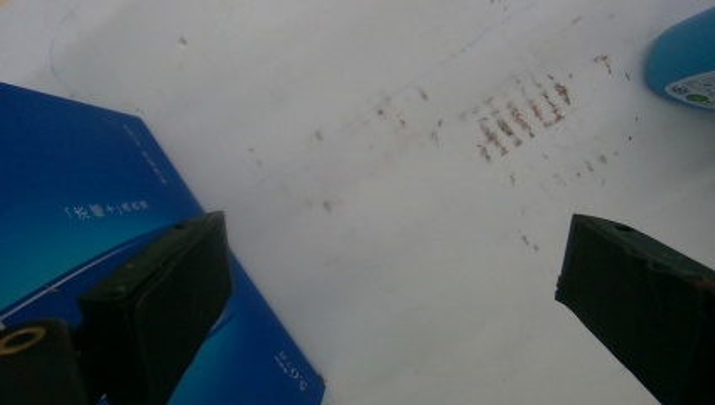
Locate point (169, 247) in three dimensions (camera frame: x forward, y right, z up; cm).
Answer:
(7.4, -3.8, -0.9)

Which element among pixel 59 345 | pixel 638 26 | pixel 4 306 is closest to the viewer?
pixel 59 345

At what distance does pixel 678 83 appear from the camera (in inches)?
8.80

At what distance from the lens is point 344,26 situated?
25.4 cm

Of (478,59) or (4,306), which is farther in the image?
(478,59)

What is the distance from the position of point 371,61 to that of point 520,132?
0.377 ft

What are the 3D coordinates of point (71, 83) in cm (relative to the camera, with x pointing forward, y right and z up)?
(26.8, -21.2, 8.8)

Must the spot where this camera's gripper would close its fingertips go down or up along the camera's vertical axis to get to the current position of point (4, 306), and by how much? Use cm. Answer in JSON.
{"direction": "down", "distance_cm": 2.6}

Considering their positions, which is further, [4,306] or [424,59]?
[424,59]

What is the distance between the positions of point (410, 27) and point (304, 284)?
0.198 m

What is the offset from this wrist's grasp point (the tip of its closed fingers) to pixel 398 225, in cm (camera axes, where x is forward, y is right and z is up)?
(15.3, 2.0, -0.9)

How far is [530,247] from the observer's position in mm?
263

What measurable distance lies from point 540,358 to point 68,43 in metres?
0.419

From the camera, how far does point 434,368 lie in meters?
0.277

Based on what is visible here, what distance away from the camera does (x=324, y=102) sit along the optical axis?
0.260 meters

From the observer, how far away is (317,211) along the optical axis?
0.880 ft

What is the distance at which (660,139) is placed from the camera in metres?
0.251

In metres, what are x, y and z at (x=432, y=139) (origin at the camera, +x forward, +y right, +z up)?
(0.259, 0.053, 0.045)

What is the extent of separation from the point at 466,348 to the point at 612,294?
0.710ft

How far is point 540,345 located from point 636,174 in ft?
0.459

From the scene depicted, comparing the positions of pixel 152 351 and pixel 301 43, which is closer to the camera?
pixel 152 351

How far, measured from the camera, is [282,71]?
259mm

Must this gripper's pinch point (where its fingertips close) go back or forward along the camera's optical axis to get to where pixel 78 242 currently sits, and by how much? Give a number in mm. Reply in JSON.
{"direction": "forward", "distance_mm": 43}

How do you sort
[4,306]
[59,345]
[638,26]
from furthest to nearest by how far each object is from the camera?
[638,26] → [4,306] → [59,345]

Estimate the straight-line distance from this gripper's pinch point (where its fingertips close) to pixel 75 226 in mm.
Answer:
141

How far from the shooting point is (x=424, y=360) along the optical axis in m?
0.277

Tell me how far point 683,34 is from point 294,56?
240mm
